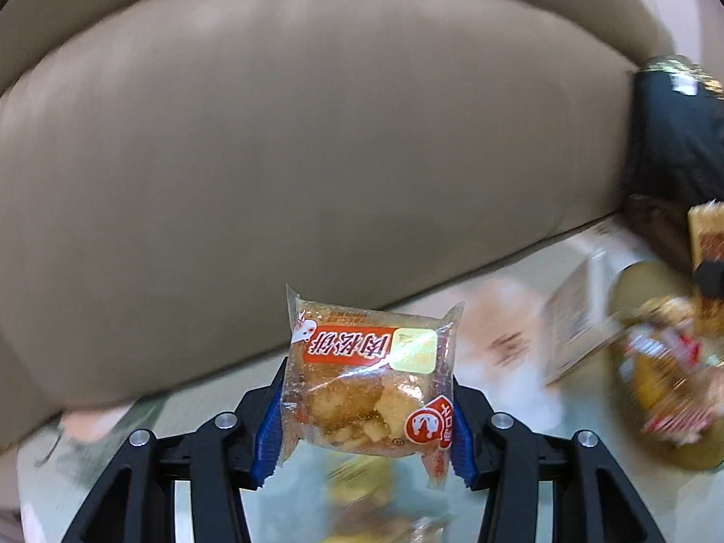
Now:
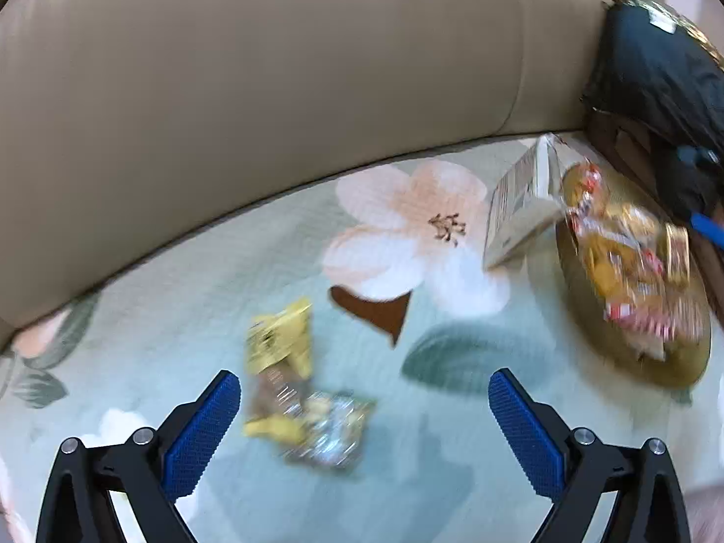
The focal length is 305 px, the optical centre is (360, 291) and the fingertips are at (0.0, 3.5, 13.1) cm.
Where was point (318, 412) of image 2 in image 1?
[396, 532]
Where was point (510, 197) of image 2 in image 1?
[566, 314]
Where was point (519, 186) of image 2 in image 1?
[575, 305]
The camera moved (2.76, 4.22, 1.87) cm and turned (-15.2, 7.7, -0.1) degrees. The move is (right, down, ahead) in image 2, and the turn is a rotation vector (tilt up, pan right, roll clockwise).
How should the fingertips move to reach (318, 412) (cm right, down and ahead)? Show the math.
Same point in image 1: (396, 532)
Lens distortion: too large to triangulate
Depth by eye ≈ 18.2 cm
Right of the camera ≈ -2.7 cm
Down from the camera ≈ 7.7 cm
From the fingertips = (right, down, depth) - fingertips = (-2.7, 7.7, 18.2) - (0.0, 3.5, 13.1) = (-2.7, 4.2, 5.1) cm
If I closed now, would that point be between the fingertips? no
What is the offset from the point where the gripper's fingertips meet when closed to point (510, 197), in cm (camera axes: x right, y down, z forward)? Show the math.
Same point in image 1: (566, 314)
Lens distortion: too large to triangulate
Depth by eye ≈ 24.8 cm
Right of the camera ≈ 13.9 cm
Down from the camera ≈ -8.7 cm
From the fingertips = (right, down, depth) - fingertips = (13.9, -8.7, 24.8) - (0.0, 3.5, 13.1) = (13.9, -12.2, 11.7) cm
If I closed now, would that point be between the fingertips? no
